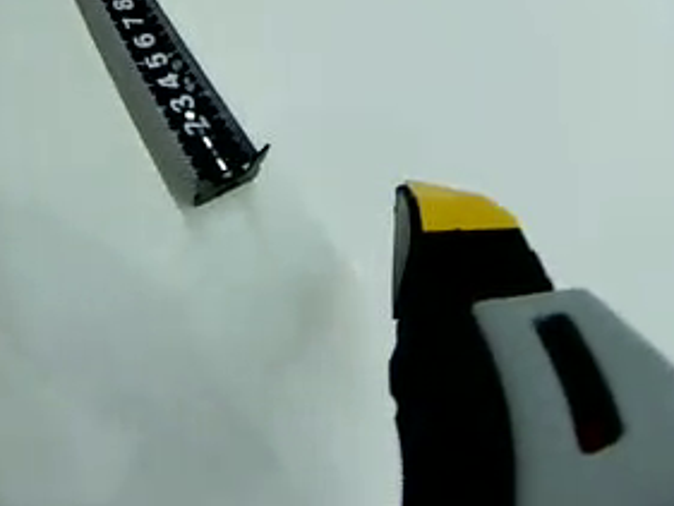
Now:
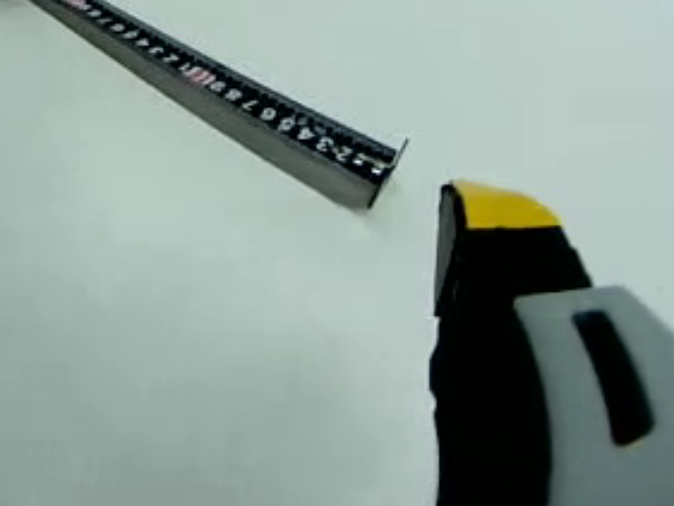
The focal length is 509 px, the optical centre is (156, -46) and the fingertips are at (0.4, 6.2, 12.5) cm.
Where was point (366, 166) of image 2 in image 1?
[213, 153]
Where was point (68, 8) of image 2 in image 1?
out of view
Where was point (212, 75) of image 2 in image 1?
out of view
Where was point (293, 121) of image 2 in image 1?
[167, 59]
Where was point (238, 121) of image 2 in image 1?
[113, 37]
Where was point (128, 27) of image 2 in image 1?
out of view
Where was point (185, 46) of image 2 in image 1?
out of view
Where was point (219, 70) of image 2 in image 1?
out of view
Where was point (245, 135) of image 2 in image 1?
[114, 58]
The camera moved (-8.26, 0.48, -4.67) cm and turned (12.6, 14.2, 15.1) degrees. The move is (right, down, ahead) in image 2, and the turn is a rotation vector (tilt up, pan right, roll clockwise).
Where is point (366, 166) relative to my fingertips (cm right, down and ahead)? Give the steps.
Match in image 1: (213, 153)
Lens distortion: too large to triangulate
Depth by eye ~ 18.1 cm
Right of the camera ~ 8.5 cm
Down from the camera ~ 8.6 cm
Offset = (right, down, depth) - fingertips = (8.5, 8.6, 18.1) - (0.4, 6.2, 12.5) = (8.1, 2.4, 5.6) cm
Between the fingers? no
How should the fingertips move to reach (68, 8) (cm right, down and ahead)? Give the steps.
Match in image 1: out of view, so can't triangulate
Depth by eye ~ 29.1 cm
Right of the camera = (x - centre x) * depth / focal length = (68 - 156) * 29.1 / 509 = -5.0 cm
Down from the camera = (y - centre y) * depth / focal length = (8 - (-46)) * 29.1 / 509 = 3.1 cm
Offset = (right, down, depth) - fingertips = (-5.0, 3.1, 29.1) - (0.4, 6.2, 12.5) = (-5.4, -3.1, 16.6) cm
Between the fingers? no
